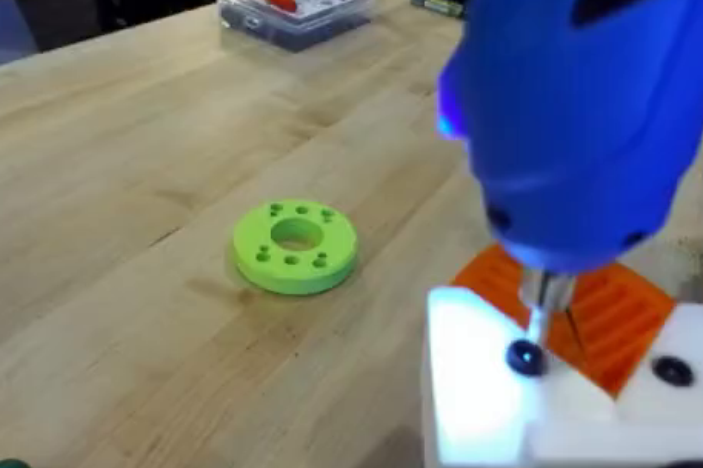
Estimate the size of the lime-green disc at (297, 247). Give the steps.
True size ≈ 8.4 cm
Edges: (233, 247), (356, 247)
Size in pixels = 356 − 233 = 123 px
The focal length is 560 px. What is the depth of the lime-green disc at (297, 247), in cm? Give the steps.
Depth = focal length × true size / size in pixels = 560 × 8.4 / 123 = 38.2 cm
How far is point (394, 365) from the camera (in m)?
0.35
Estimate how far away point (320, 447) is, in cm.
30.0
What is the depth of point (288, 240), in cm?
41.5
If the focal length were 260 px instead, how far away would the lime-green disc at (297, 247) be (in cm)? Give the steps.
Depth = focal length × true size / size in pixels = 260 × 8.4 / 123 = 17.8 cm
